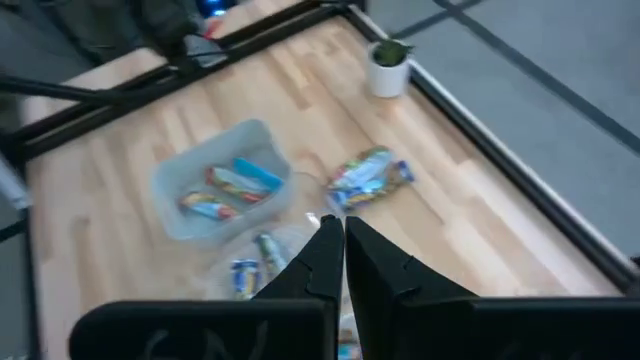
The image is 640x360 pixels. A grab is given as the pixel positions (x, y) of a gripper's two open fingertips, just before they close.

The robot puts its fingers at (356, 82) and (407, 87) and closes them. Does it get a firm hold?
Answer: No

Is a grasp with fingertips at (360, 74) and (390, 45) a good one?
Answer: Yes

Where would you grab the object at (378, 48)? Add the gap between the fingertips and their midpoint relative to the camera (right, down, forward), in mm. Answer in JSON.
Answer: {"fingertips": [[362, 61], [415, 63]], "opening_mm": 90, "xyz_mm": [124, -203, 572]}

